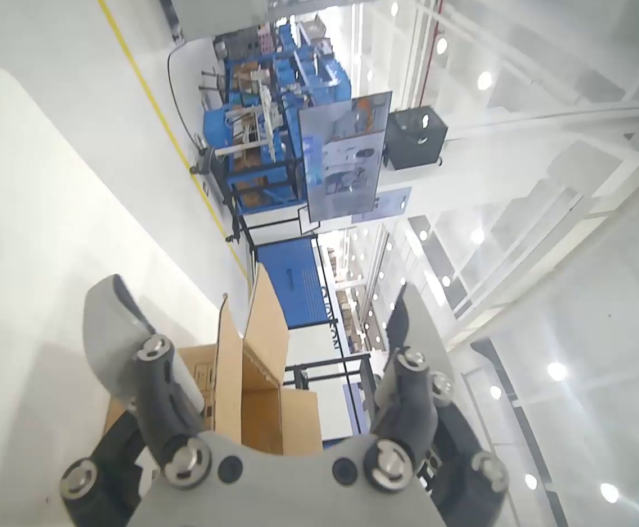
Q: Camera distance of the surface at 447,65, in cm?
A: Around 465.7 centimeters.
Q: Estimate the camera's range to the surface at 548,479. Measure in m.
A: Around 3.935 meters.
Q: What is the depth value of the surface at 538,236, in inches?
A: Around 162.2 inches.
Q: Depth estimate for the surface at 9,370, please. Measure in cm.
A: Around 15.5 centimeters.
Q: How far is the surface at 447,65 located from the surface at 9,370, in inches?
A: Around 238.5 inches.
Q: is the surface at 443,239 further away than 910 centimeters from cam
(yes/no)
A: No.
